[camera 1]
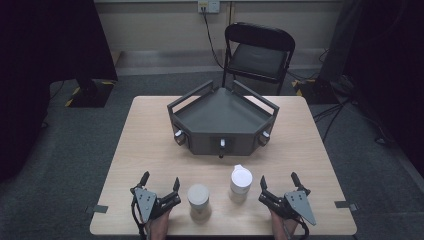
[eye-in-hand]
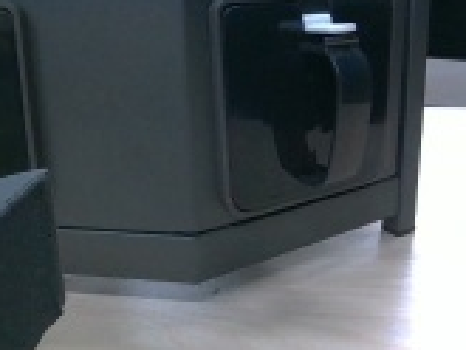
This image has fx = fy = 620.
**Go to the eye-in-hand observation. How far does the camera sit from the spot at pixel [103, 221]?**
22.6 cm

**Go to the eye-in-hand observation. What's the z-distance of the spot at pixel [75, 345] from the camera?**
21.7 cm

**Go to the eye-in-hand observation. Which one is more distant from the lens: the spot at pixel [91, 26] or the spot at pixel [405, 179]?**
The spot at pixel [405, 179]

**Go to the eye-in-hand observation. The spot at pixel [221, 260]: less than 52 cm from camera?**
Yes

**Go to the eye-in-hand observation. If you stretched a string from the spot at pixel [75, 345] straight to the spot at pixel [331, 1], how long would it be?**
15.2 cm

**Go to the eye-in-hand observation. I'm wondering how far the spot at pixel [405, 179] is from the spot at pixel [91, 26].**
14.9 cm

